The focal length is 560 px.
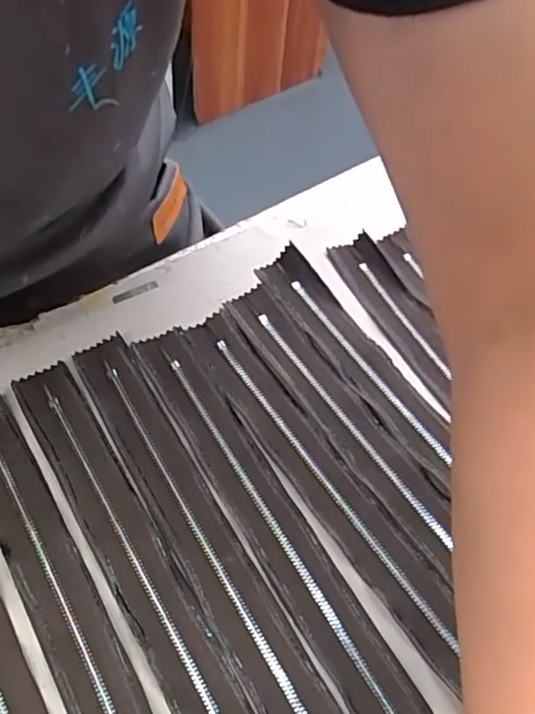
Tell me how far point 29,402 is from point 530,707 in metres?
0.264

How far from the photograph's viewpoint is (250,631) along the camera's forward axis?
0.239m

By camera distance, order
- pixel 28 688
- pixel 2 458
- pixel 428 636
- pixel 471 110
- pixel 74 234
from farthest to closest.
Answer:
pixel 74 234 > pixel 2 458 > pixel 428 636 > pixel 28 688 > pixel 471 110

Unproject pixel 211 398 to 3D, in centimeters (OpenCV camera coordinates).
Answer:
(-3.1, 2.5, 31.6)

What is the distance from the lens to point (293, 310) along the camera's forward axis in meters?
0.360

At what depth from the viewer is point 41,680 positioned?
214mm

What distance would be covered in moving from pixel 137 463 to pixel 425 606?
161mm

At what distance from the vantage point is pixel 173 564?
0.254 metres

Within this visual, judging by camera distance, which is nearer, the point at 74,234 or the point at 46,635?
the point at 46,635

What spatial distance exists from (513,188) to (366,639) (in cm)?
18.9

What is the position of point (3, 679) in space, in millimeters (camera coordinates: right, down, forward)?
(-113, 138, 211)

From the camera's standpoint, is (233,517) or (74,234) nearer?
(233,517)

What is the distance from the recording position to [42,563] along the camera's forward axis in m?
0.245

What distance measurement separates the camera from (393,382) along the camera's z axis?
34.0 cm

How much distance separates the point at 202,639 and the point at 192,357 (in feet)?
0.516

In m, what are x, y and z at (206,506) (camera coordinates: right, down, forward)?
(-0.031, 0.077, 0.276)

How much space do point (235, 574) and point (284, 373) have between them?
122 mm

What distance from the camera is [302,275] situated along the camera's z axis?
14.71 inches

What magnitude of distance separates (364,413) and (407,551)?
0.269 ft

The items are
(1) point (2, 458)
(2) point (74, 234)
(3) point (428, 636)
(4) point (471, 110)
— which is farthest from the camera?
(2) point (74, 234)

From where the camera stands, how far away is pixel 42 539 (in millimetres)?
252

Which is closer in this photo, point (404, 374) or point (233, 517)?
point (233, 517)

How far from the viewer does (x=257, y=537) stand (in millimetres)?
268
